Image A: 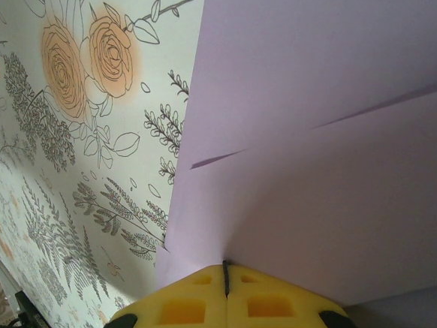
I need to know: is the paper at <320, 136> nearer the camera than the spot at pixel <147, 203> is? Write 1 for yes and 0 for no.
1
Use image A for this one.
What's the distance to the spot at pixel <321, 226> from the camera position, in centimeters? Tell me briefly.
Depth: 6.6 cm.
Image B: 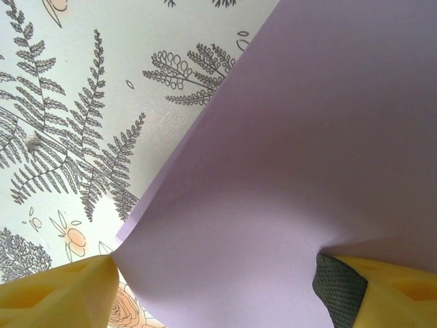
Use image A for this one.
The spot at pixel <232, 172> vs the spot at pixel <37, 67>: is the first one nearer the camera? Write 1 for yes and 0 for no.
1
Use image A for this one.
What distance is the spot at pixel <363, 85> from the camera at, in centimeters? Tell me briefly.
Roughly 5.1 cm.
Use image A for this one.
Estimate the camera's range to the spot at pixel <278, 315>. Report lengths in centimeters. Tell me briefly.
About 7.1 cm from the camera.
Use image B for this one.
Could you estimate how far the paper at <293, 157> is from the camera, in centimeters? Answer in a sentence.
It's roughly 7.7 cm from the lens.
